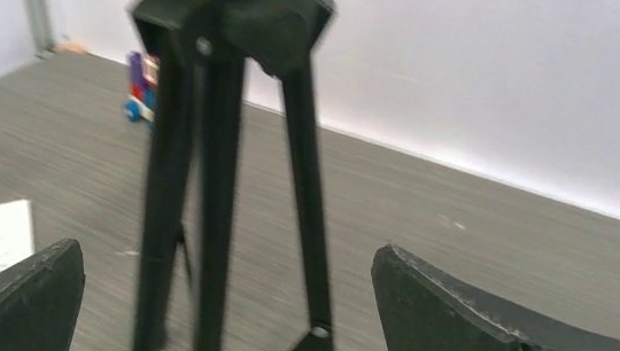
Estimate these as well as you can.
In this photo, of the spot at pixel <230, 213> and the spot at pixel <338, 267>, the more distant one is the spot at pixel <338, 267>.
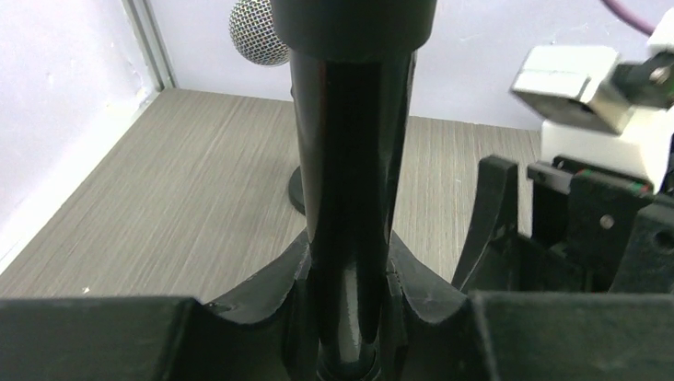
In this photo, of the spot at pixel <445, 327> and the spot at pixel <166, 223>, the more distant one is the spot at pixel <166, 223>.
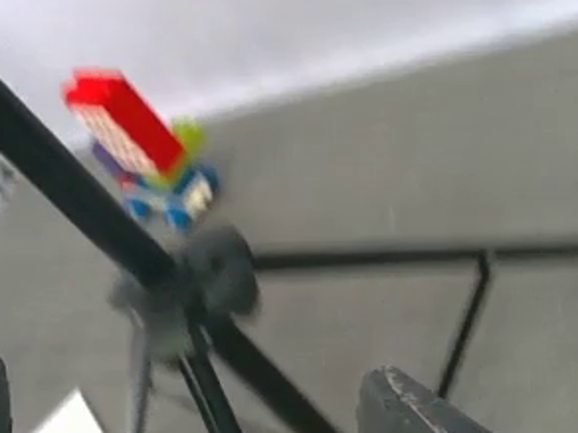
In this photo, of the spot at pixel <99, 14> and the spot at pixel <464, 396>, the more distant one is the spot at pixel <99, 14>.
